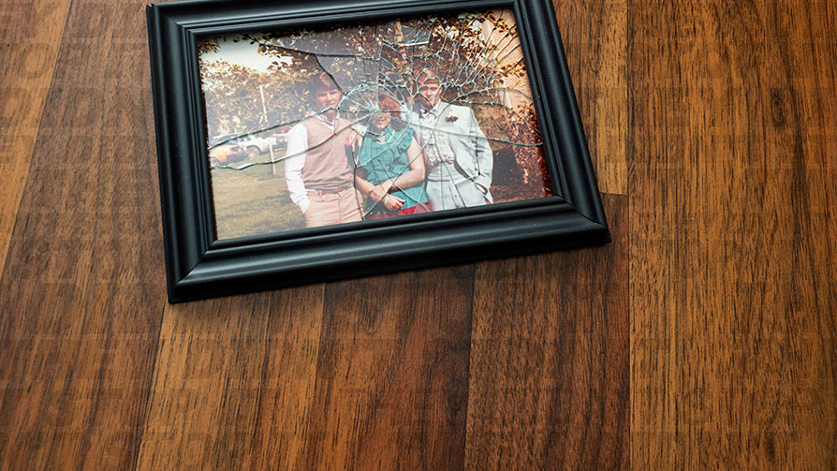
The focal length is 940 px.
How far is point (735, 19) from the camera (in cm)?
47.6
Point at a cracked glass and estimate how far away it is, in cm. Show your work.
Pixel: (370, 121)
Endpoints: (207, 138), (533, 107)
Span in pixels = sqrt((533 - 207)**2 + (138 - 107)**2) = 327 px
Actual span ~ 15.1 cm
Depth = focal length * actual span / span in pixels = 940 * 15.1 / 327 = 43.4 cm
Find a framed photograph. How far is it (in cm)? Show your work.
Pixel: (364, 130)
Endpoints: (158, 149), (578, 115)
Span in pixels = sqrt((578 - 158)**2 + (149 - 115)**2) = 421 px
Actual span ~ 19.4 cm
Depth = focal length * actual span / span in pixels = 940 * 19.4 / 421 = 43.3 cm
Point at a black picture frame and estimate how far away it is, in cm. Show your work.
Pixel: (364, 238)
Endpoints: (158, 155), (581, 129)
Span in pixels = sqrt((581 - 158)**2 + (155 - 129)**2) = 424 px
Actual span ~ 19.2 cm
Depth = focal length * actual span / span in pixels = 940 * 19.2 / 424 = 42.6 cm
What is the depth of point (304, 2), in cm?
45.3
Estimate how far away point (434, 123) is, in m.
0.436
